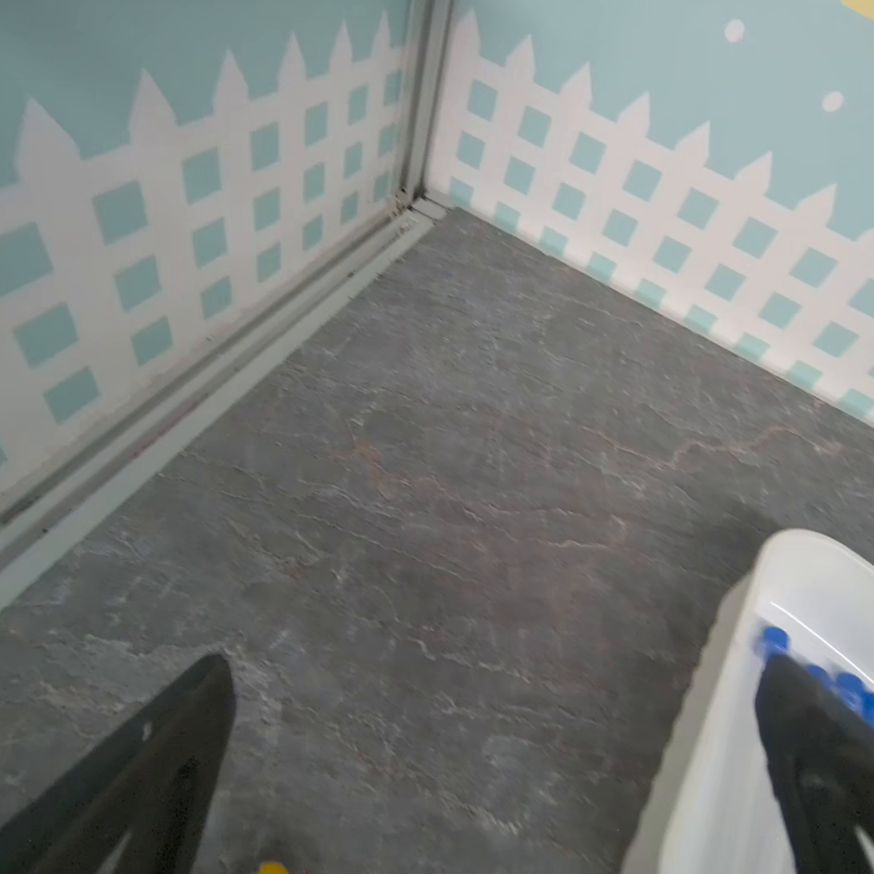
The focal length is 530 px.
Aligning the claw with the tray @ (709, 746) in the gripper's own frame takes 4 inches to the right and 6 inches down.
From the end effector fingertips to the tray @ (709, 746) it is 7 inches.
